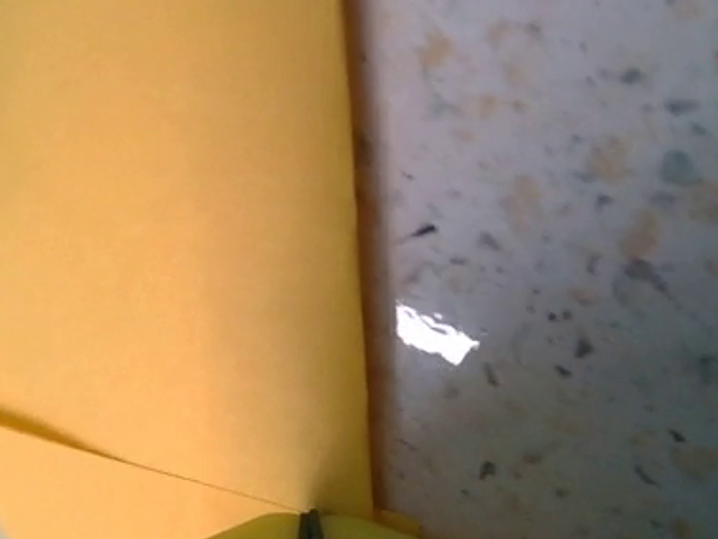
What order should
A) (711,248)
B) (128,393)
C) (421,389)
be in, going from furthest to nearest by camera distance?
1. (128,393)
2. (421,389)
3. (711,248)

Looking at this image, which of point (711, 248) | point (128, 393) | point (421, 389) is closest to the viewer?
point (711, 248)

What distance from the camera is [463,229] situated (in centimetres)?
7.8

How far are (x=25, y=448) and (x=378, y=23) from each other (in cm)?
11.7

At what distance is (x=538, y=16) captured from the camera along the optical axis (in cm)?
6.8

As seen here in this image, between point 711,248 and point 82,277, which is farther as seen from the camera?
point 82,277

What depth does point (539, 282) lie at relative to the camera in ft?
0.24

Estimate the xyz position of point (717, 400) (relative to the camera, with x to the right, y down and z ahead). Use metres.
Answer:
(0.031, 0.011, 0.067)

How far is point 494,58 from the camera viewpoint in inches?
2.83

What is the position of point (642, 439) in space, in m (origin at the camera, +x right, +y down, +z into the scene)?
(0.026, 0.016, 0.072)

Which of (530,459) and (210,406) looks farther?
(210,406)

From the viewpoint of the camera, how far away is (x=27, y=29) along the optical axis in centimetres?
11.2

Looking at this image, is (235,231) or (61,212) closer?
(235,231)

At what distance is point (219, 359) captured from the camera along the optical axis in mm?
100

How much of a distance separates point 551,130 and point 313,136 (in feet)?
0.09

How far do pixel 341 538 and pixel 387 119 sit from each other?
4.6 centimetres

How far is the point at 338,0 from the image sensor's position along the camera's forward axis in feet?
0.26

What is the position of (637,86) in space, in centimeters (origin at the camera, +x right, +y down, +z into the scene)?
(2.3, -1.5, 6.5)

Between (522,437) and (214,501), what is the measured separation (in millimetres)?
51

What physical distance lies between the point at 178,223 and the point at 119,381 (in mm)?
33

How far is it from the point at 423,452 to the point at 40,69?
0.08 meters

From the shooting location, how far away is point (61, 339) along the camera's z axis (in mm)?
126

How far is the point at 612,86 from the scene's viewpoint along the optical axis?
66 mm
